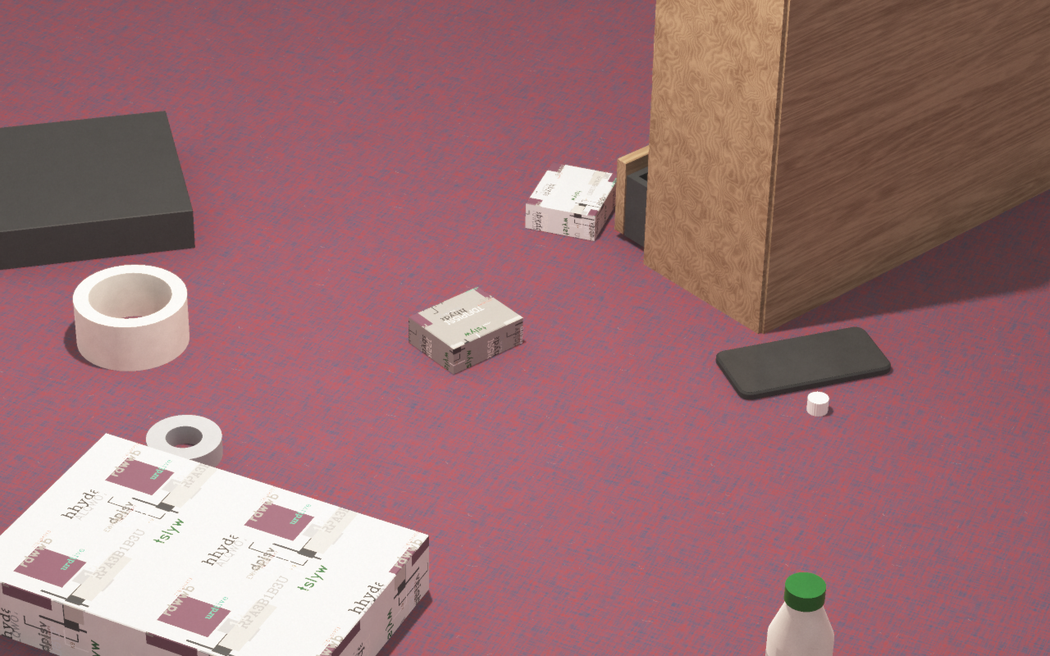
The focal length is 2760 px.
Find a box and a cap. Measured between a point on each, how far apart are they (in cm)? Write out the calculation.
Box: at (465, 330), depth ≈ 250.0 cm
Cap: at (817, 403), depth ≈ 244.1 cm
Gap in the image plane ≈ 32.0 cm
Depth gap = 250.0 − 244.1 = 5.9 cm
Straight-line distance = √(gap in the image plane² + depth gap²) = √(32.0² + 5.9²) = 32.5 cm
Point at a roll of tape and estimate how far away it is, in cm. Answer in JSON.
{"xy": [188, 434], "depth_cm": 239.3}
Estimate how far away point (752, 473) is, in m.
2.378
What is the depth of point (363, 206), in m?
2.730
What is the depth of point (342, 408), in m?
2.446
